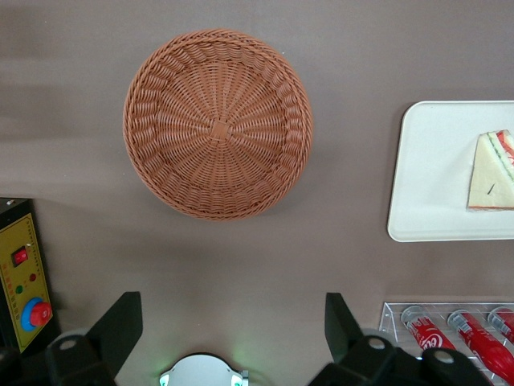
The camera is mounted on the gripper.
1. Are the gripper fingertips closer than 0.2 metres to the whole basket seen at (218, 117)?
No.
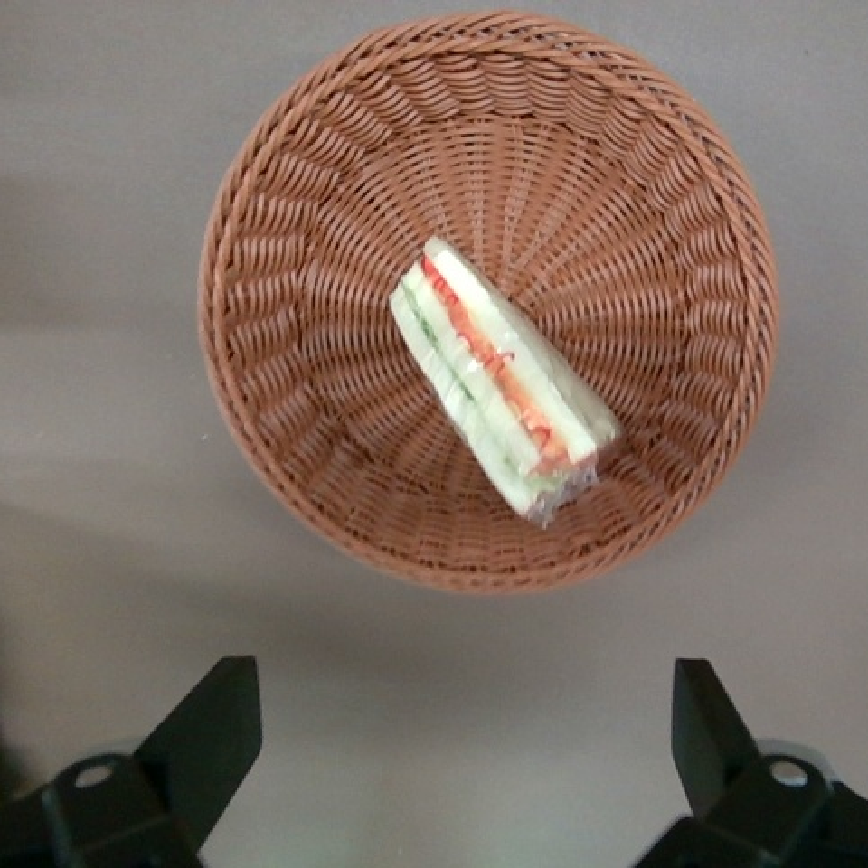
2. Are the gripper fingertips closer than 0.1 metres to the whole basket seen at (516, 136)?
No.
